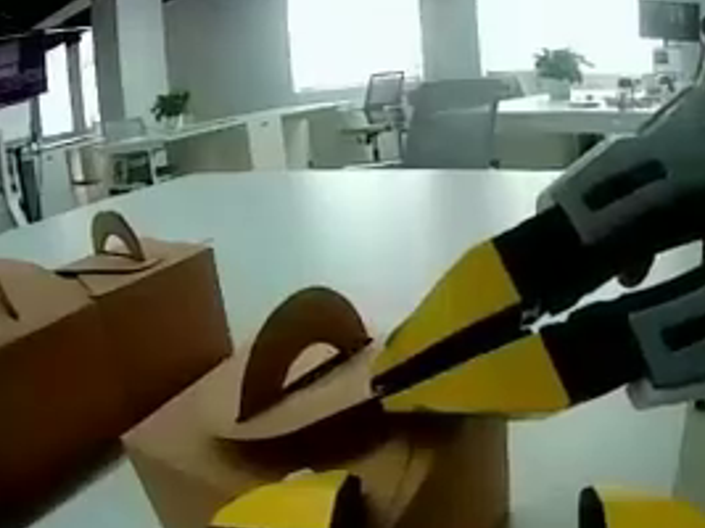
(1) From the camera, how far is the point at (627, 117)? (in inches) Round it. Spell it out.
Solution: seventy-six inches
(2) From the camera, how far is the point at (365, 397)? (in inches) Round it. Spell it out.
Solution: six inches
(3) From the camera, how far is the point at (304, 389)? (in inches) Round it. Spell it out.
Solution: six inches
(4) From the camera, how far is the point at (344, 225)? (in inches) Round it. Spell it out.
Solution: twenty-eight inches
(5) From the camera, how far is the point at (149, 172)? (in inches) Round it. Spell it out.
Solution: one hundred sixty-four inches
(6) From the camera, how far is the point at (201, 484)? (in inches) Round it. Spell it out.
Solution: six inches
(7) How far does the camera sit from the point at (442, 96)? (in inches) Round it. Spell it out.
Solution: one hundred inches
